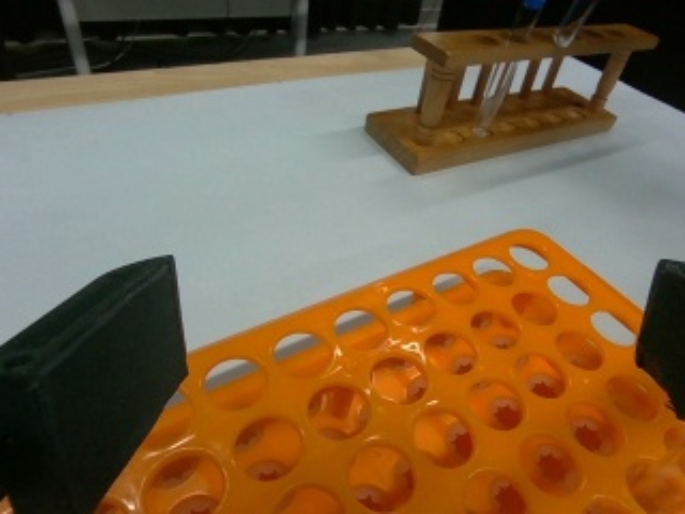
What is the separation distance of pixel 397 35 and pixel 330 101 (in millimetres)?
2384

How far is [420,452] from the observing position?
130 millimetres

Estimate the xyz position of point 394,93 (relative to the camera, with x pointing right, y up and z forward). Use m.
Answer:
(0.049, 0.152, 0.430)

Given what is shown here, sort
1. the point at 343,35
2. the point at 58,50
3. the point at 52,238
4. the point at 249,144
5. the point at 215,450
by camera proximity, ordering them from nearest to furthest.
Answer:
the point at 215,450 → the point at 52,238 → the point at 249,144 → the point at 58,50 → the point at 343,35

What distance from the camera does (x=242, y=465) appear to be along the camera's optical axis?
5.02 inches

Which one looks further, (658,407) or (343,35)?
(343,35)

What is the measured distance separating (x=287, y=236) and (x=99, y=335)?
20.3 cm

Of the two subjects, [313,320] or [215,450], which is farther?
[313,320]

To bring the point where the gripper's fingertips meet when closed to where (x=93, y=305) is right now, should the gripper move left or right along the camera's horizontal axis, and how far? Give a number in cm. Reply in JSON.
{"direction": "left", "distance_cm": 5.2}

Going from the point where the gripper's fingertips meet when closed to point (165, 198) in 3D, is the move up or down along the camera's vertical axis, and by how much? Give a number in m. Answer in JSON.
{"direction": "up", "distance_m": 0.042}

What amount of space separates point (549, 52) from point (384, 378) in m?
0.277

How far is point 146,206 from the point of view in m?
0.270

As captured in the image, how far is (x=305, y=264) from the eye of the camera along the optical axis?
0.251 metres

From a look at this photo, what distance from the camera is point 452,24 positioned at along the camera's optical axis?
1420 mm

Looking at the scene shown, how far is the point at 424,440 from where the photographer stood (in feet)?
0.462

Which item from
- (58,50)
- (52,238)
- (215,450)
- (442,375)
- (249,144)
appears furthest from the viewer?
(58,50)

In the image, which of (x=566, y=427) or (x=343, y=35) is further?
(x=343, y=35)

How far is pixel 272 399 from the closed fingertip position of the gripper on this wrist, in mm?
55

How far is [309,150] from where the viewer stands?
336 millimetres

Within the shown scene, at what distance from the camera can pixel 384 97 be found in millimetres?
419

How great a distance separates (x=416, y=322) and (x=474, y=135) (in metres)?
0.232

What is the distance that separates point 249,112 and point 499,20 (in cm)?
114.3

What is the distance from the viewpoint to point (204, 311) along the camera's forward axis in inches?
8.69

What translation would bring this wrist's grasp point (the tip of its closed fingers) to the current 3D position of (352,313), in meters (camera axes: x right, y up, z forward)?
(-0.012, -0.013, 0.057)

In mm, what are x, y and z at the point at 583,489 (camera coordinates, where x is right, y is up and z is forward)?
(69, -66, 128)

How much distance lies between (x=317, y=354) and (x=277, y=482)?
44 millimetres

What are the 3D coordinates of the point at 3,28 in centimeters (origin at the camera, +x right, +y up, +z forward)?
(-123.2, 83.0, 174.7)
